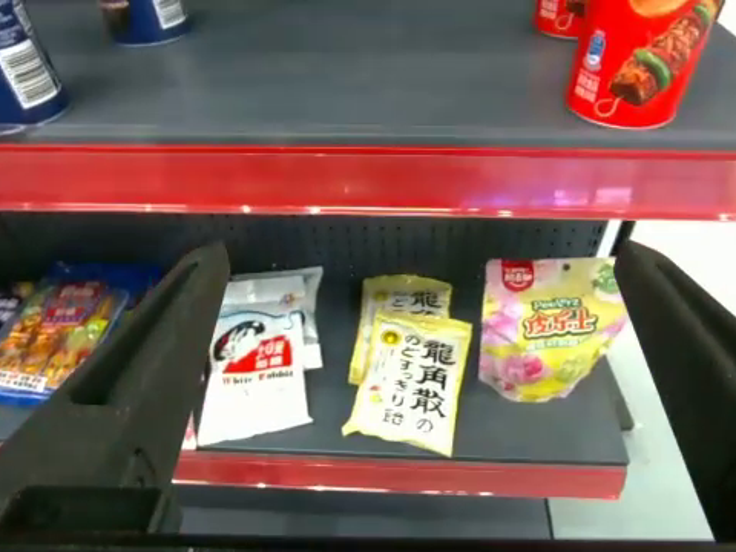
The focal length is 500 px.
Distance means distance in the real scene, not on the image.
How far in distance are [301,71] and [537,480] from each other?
1.728 ft

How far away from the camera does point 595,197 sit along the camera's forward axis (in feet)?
0.979

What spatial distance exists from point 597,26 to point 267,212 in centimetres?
21.7

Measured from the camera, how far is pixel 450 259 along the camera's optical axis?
0.794m

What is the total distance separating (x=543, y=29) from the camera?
41.5cm

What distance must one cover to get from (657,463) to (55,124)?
1.366m

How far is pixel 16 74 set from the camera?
0.297 metres

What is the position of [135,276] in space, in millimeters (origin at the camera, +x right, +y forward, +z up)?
(-370, 811, -1)

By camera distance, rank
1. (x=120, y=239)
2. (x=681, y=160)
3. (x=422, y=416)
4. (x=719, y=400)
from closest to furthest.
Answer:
1. (x=719, y=400)
2. (x=681, y=160)
3. (x=422, y=416)
4. (x=120, y=239)

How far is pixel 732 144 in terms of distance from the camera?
285mm

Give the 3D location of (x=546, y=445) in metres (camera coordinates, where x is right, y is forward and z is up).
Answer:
(0.220, 0.616, -0.209)

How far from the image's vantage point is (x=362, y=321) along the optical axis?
0.737 meters

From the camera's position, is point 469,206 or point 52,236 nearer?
point 469,206

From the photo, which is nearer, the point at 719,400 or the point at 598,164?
the point at 719,400

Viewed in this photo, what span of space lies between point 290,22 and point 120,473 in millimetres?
478

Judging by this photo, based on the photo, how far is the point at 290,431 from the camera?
2.058 ft

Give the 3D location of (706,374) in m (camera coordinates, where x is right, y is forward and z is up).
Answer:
(0.060, 0.087, -0.017)

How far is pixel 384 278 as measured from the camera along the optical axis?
80.2 centimetres

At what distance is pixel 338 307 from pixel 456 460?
0.292 meters

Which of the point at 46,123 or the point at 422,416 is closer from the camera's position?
the point at 46,123

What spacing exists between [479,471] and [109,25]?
23.36 inches

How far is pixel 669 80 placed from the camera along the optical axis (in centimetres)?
27.7

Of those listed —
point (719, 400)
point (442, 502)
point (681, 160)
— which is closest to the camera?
point (719, 400)
